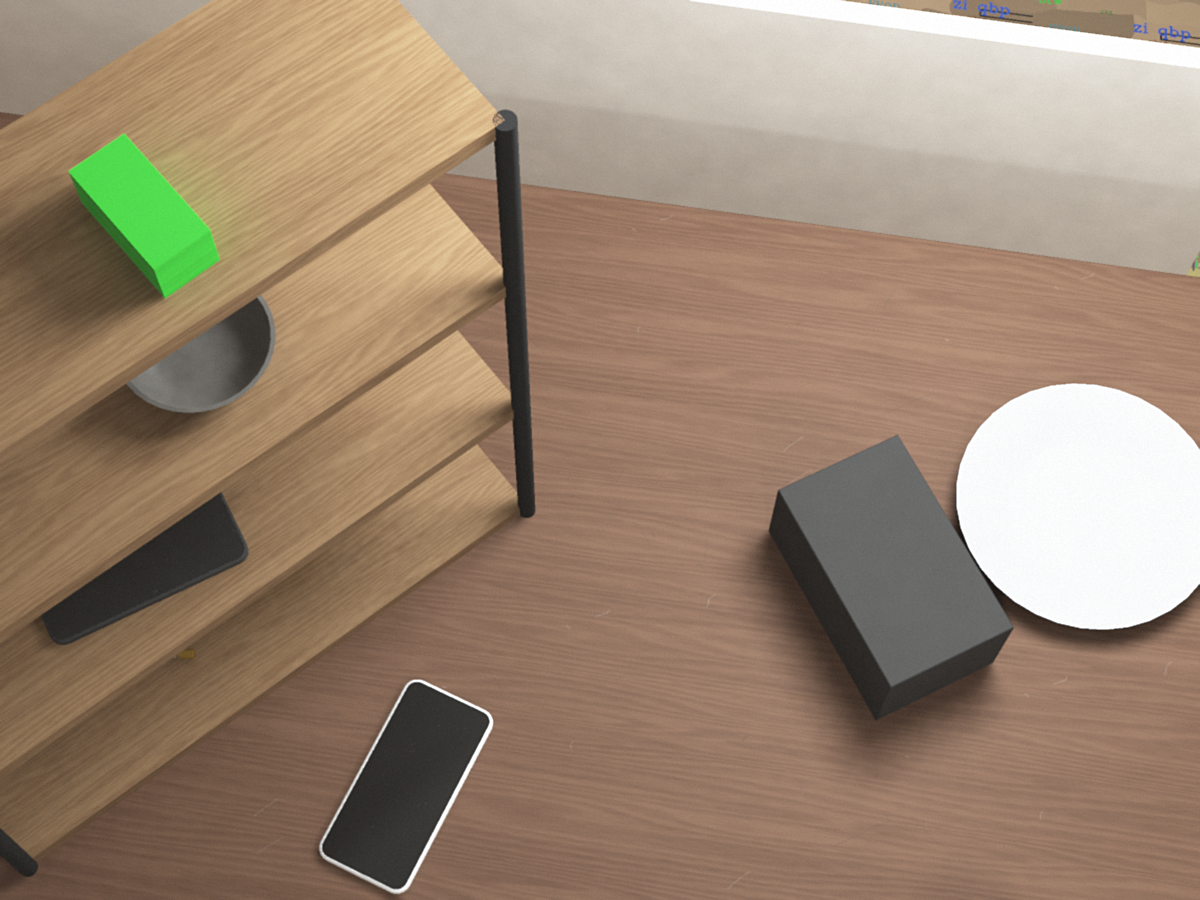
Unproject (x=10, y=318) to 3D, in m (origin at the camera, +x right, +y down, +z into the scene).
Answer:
(-0.323, -0.072, 1.156)

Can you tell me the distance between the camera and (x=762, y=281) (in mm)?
1852

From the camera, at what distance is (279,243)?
3.861 feet

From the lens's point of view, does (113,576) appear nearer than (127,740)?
Yes

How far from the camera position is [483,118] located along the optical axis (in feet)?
3.97

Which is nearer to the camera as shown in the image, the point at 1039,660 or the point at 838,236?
the point at 1039,660

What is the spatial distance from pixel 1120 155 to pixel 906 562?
53.9 centimetres

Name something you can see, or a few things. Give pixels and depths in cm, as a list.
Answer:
- block [144, 215]: 114.4 cm
- plate [1084, 506]: 176.6 cm

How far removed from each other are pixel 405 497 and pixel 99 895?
39.8 centimetres

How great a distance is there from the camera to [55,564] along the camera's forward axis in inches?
51.49

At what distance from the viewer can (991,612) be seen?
1635 millimetres

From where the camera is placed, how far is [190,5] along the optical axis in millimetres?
1972

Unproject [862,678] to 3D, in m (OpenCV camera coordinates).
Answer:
(0.209, 0.182, 1.676)

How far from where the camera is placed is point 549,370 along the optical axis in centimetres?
181.5

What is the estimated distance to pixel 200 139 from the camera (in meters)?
1.20

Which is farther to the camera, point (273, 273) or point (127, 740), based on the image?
point (127, 740)

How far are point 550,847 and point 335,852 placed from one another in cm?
16.7

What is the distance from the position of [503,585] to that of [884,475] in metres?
0.32
